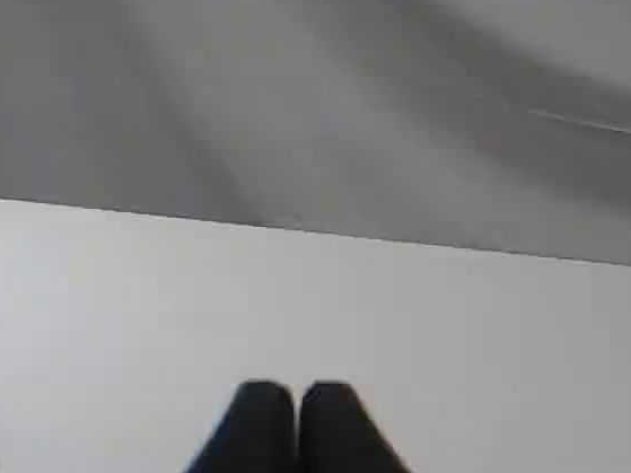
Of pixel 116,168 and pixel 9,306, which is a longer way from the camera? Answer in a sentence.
I'd go with pixel 116,168.
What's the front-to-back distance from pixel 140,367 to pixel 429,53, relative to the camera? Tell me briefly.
Around 0.85 metres deeper.
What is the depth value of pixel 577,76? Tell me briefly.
Somewhere near 1.37 metres.
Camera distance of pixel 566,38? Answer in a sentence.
That's 1.36 metres.
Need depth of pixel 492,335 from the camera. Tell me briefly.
0.58 metres.
